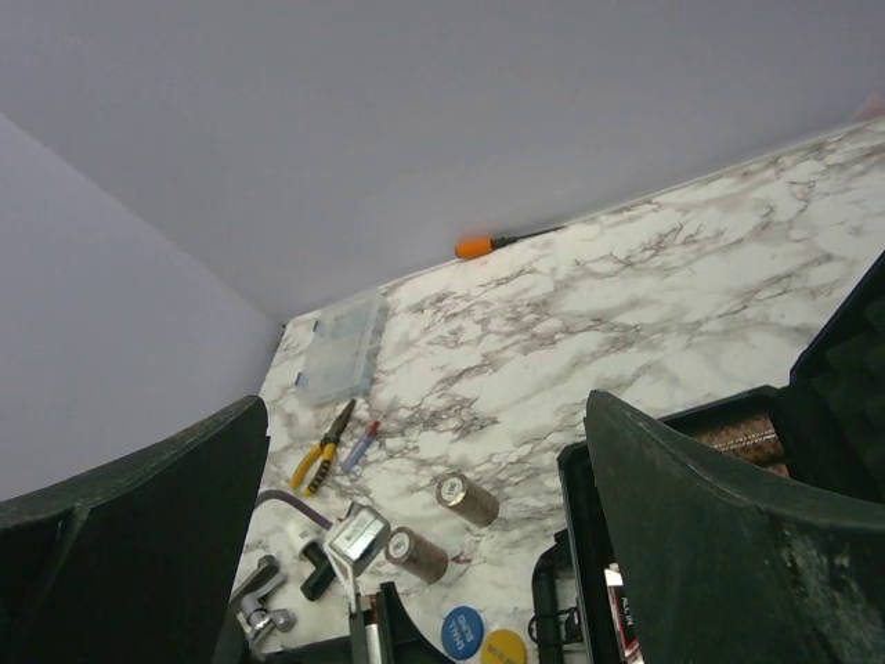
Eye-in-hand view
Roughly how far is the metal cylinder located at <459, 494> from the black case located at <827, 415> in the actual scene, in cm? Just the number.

33.8

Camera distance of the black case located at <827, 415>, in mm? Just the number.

421

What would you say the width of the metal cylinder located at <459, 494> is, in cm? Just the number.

3.5

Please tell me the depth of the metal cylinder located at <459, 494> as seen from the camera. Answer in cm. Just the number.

56.8

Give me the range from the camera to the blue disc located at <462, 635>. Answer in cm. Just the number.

54.5

